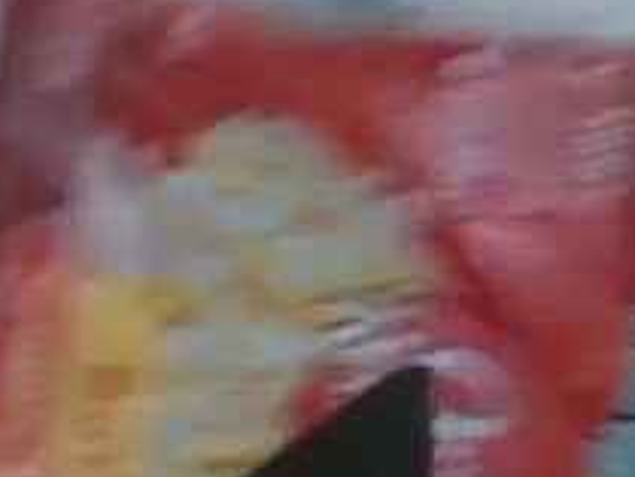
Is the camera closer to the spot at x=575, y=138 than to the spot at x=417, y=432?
No.
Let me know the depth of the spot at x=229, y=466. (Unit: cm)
16.6 centimeters.
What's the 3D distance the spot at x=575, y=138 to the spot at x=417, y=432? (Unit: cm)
9.6 centimeters.
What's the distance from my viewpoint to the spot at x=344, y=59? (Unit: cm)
17.2 centimeters.
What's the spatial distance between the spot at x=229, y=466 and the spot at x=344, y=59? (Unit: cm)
7.1 centimeters.
